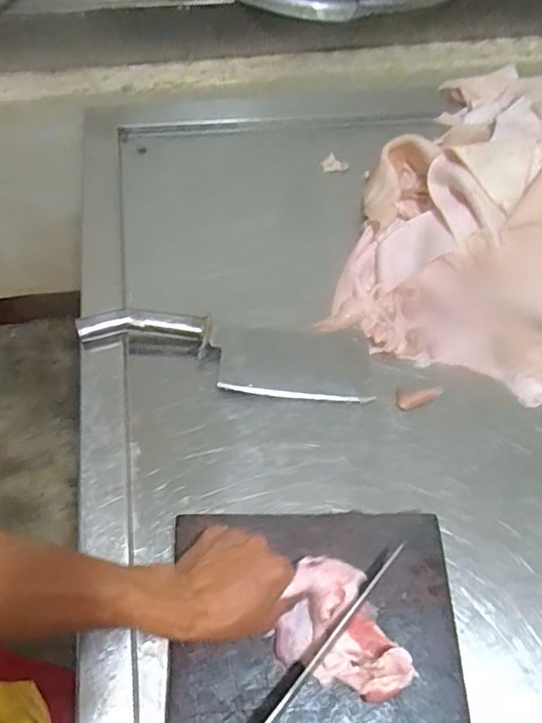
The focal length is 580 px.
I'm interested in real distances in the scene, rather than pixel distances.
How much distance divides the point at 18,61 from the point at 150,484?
1027 mm

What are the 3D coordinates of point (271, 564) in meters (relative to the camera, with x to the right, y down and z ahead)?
(0.000, 0.166, 0.461)

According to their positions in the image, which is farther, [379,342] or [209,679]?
[379,342]

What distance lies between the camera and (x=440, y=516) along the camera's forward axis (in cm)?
59.4

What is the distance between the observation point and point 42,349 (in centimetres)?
162.6

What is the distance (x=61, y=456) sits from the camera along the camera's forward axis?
4.870 feet

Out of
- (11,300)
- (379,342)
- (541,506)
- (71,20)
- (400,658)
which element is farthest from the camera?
(11,300)

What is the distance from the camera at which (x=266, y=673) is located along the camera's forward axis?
480 mm

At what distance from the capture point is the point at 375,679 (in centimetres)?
47.0

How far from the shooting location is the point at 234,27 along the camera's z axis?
43.58 inches

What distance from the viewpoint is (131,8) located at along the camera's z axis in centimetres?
110.8

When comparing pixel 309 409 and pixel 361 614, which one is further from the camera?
pixel 309 409

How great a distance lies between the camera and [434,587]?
1.729ft

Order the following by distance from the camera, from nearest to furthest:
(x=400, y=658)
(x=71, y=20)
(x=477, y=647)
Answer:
(x=400, y=658) → (x=477, y=647) → (x=71, y=20)

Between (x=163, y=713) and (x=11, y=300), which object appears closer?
(x=163, y=713)

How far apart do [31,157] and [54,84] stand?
0.171 metres

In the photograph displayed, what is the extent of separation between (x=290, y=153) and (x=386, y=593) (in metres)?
0.607

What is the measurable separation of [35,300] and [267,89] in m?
0.842

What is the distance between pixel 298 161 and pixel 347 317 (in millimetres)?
278

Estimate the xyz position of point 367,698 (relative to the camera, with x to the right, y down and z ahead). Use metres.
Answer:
(0.080, 0.280, 0.467)

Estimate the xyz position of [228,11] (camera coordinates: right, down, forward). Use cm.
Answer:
(-7.9, -63.0, 107.9)

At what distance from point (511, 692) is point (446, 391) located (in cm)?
30.5

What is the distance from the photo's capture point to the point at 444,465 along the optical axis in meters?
0.625
